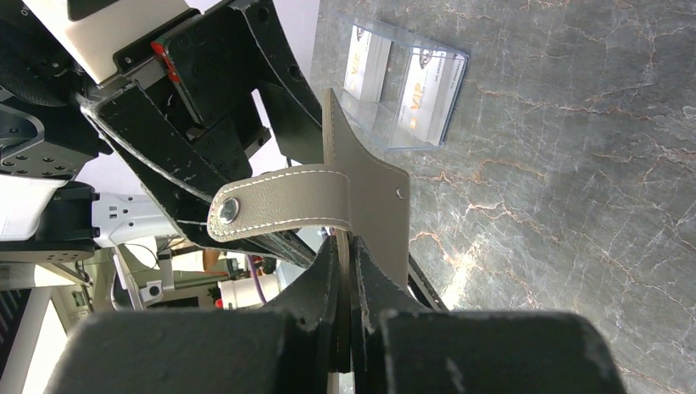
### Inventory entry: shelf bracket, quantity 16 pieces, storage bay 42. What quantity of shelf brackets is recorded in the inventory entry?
The entry records 16 pieces.

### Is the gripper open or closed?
The gripper is closed on the greyish-beige leather-like item.

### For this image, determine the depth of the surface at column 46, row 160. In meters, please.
0.250m

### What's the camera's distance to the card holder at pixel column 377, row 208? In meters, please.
0.156m

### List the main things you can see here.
There is a greyish-beige leather-like item with a snap, a clear holder with white cards, a grey marbled surface, black gripper fingers, and black and white robot parts.

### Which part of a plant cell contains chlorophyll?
The chloroplasts

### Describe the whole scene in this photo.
A black gripper at the bottom of the view is holding a greyish-beige leather-like item with white stitching and a metal snap. Behind it is a dark grey marbled surface with a clear plastic holder containing white cards. Black and white robot parts fill the upper left, with a cluttered room beyond them.

